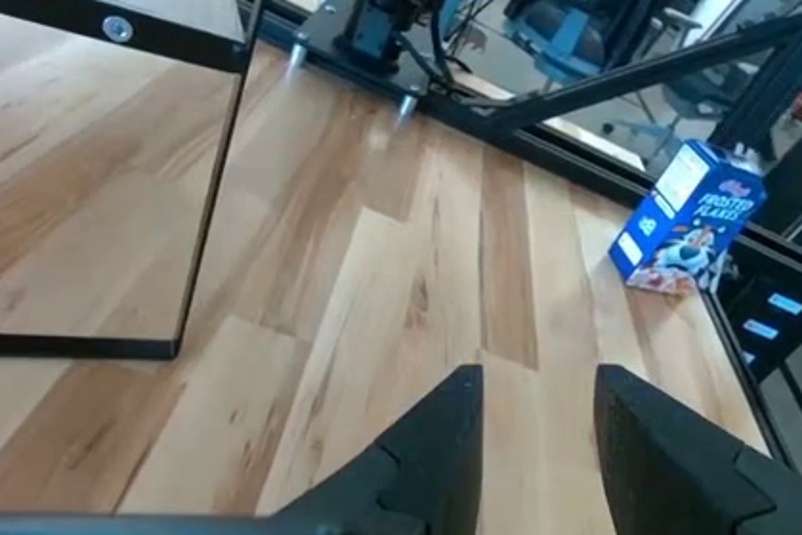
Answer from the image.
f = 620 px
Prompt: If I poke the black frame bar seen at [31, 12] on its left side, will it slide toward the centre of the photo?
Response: yes

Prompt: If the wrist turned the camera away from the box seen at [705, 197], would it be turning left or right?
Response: left

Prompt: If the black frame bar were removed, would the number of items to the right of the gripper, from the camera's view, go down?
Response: no

